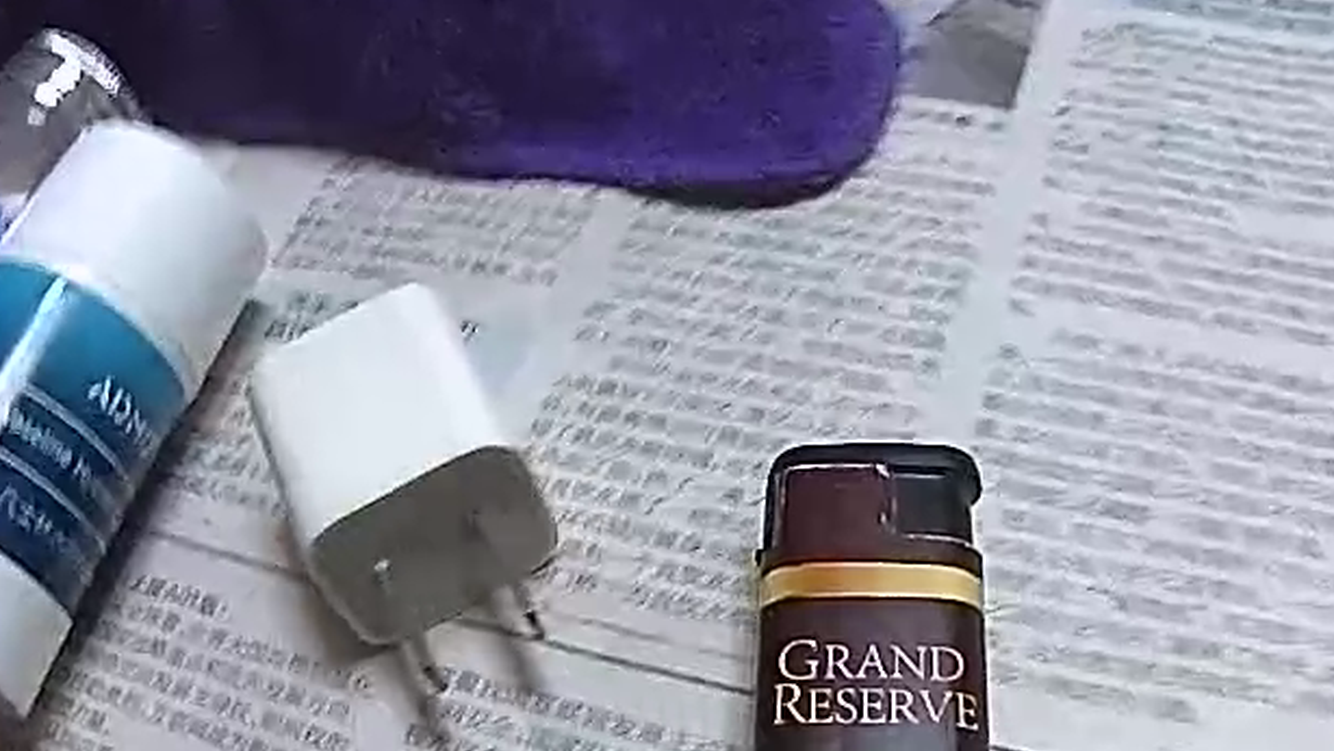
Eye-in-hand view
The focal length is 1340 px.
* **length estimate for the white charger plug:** 1.5 inches
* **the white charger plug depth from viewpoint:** 5.4 inches
